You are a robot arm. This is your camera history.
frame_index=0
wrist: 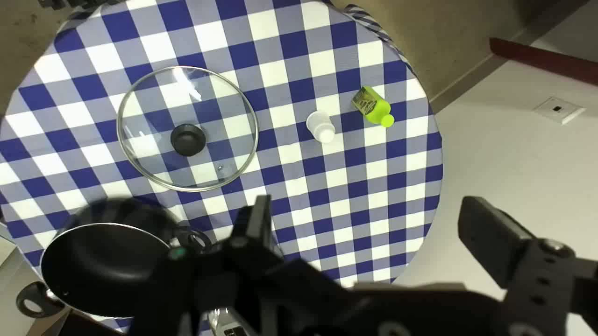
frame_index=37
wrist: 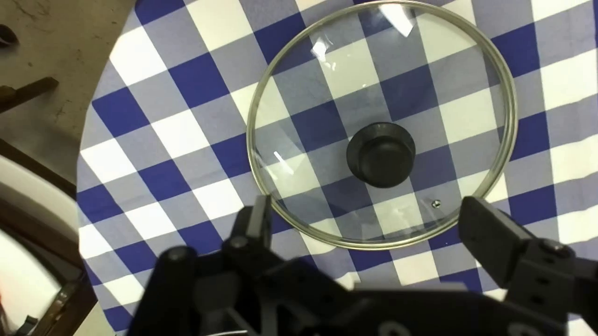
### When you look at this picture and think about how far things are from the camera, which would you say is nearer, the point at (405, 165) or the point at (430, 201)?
That would be the point at (405, 165).

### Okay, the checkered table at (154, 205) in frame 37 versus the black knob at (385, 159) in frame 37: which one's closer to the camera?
The black knob.

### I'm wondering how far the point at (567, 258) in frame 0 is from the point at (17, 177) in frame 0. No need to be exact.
Estimated: 0.79 meters.

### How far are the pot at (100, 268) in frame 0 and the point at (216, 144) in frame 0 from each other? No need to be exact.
I'd say 0.36 meters.

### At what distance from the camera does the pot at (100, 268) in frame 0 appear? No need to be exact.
The pot at (100, 268) in frame 0 sits about 0.71 meters away.

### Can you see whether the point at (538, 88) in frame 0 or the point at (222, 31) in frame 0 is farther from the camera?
The point at (538, 88) in frame 0 is further away.

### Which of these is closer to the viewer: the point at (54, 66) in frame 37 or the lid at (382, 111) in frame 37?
The lid at (382, 111) in frame 37 is the nearer one.

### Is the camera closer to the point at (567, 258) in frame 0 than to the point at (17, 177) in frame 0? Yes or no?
yes

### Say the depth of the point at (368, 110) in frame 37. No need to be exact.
Its depth is about 0.31 meters.

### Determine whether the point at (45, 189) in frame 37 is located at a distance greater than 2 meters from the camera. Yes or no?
no

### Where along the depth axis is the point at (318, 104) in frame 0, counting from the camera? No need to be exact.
The camera is 0.63 meters from the point at (318, 104) in frame 0.

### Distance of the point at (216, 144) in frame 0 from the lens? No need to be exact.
The depth is 0.64 meters.

